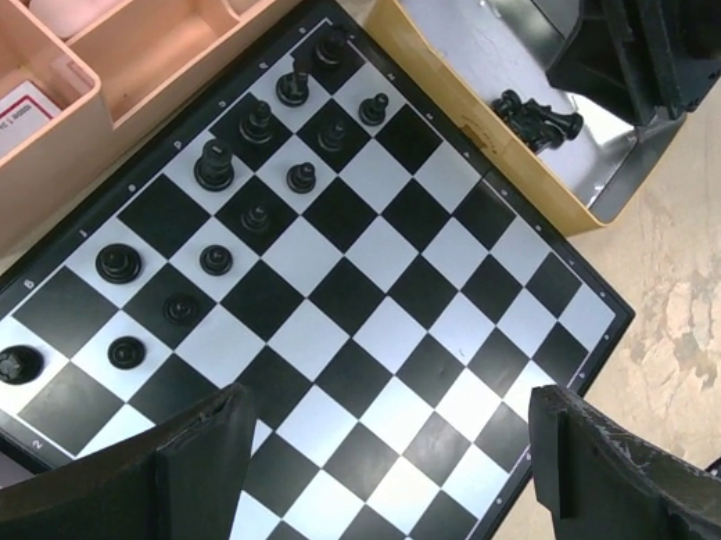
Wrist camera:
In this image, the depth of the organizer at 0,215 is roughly 26.0 centimeters.
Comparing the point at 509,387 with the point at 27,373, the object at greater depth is the point at 509,387.
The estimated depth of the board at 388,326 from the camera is 33.2 centimeters.
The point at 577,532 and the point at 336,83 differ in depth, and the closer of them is the point at 577,532.
